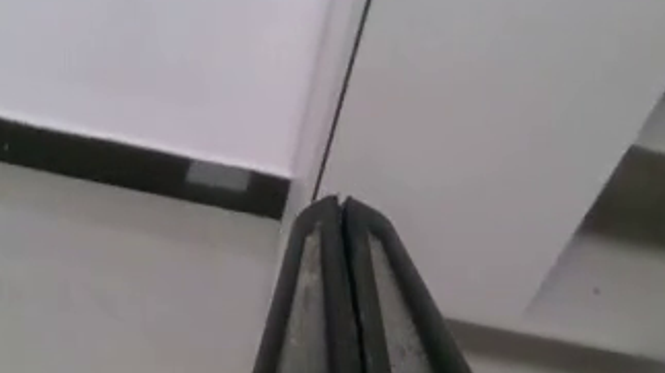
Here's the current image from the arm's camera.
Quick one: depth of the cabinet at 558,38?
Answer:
~52.1 centimetres
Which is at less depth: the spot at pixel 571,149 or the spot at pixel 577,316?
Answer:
the spot at pixel 571,149
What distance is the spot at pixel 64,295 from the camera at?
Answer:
~76.1 centimetres
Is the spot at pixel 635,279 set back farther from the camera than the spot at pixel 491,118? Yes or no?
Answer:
yes
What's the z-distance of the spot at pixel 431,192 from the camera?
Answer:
~60.6 centimetres
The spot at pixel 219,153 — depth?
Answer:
~90.0 centimetres
